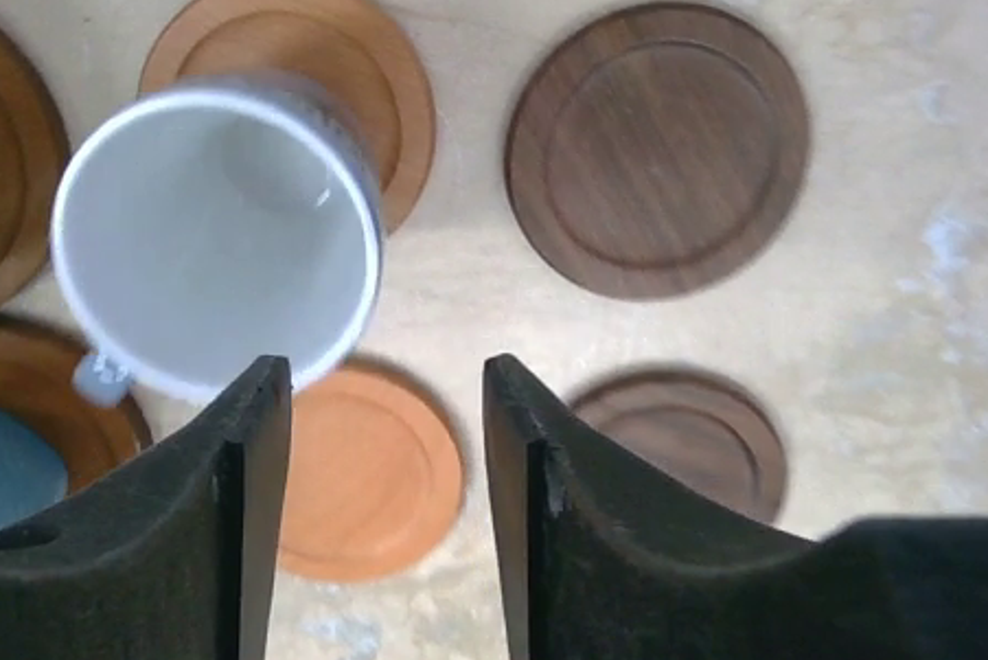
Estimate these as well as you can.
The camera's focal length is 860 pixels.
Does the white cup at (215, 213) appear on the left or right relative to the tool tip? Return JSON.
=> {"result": "left"}
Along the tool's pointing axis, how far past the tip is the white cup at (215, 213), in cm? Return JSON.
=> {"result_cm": 8.8}
